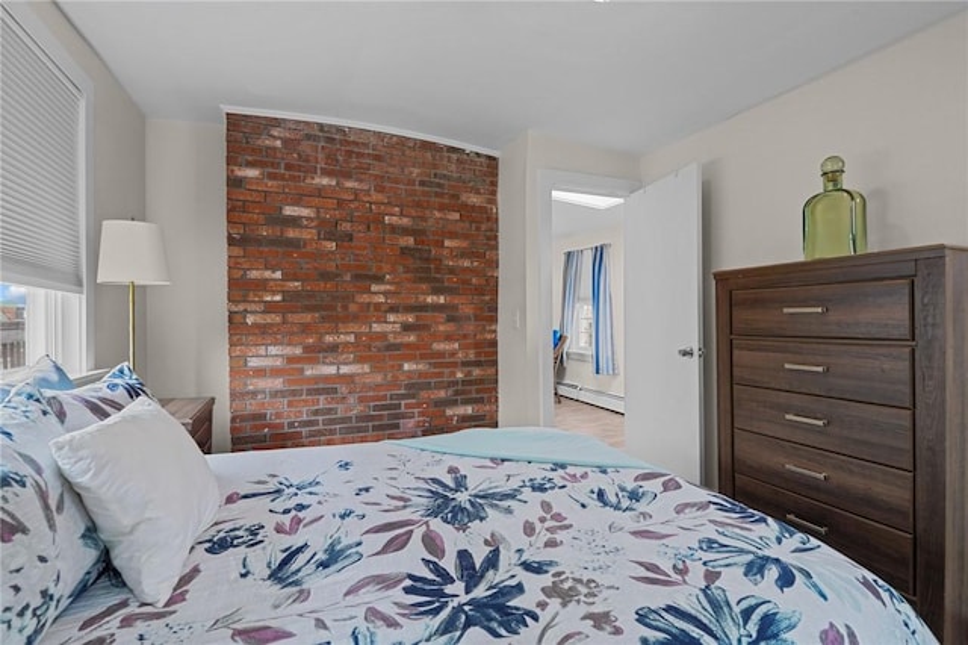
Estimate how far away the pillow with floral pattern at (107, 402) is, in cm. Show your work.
Opposite edges: (53, 413), (143, 381)
Actual size ≈ 23.3 cm
Size in pixels = √((143 − 53)² + (413 − 381)²) = 96 px
Focal length ≈ 470 px
Depth = focal length × actual size / size in pixels = 470 × 23.3 / 96 = 114.1 cm
